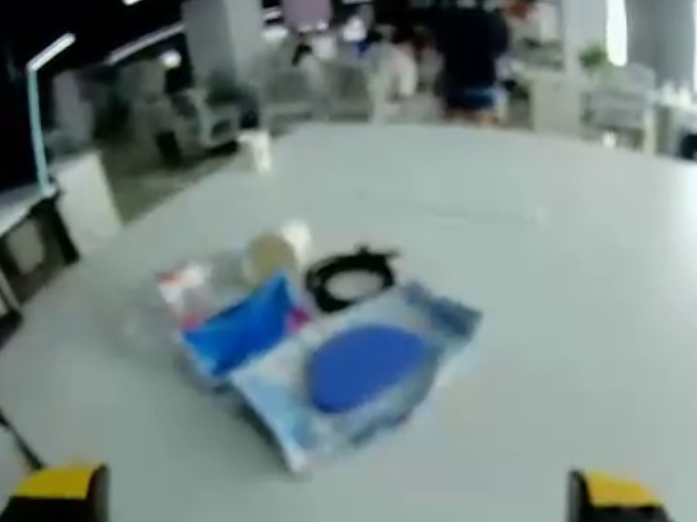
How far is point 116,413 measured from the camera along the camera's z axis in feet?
1.017

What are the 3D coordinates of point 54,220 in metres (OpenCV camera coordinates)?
(-0.654, -0.109, 0.707)

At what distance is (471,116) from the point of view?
7.627 feet

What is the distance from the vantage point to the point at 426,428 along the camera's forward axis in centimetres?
27.8

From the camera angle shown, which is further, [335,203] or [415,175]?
[415,175]

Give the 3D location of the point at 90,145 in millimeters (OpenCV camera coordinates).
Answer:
(-3304, -1586, 4188)

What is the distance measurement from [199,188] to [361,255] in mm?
526

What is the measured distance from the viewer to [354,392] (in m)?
0.300

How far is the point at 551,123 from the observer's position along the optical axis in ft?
8.763

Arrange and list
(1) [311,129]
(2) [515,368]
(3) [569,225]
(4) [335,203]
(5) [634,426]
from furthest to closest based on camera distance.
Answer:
(1) [311,129] > (4) [335,203] > (3) [569,225] > (2) [515,368] > (5) [634,426]

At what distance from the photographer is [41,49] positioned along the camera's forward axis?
11.248ft

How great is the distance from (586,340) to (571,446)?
12.7cm

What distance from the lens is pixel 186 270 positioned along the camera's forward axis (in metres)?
0.413

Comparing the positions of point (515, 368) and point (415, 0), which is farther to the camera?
point (415, 0)

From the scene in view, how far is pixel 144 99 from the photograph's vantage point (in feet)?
14.718

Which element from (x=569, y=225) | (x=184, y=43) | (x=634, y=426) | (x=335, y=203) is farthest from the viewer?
(x=184, y=43)

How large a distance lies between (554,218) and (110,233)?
2.153 meters

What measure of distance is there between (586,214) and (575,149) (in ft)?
1.352

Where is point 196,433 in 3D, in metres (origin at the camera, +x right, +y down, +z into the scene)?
(-0.127, 0.142, 0.289)

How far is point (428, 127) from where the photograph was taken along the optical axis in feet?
3.520

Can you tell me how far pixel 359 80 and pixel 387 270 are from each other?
2282mm

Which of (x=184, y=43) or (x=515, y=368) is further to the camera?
(x=184, y=43)

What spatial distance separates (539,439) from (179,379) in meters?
0.325
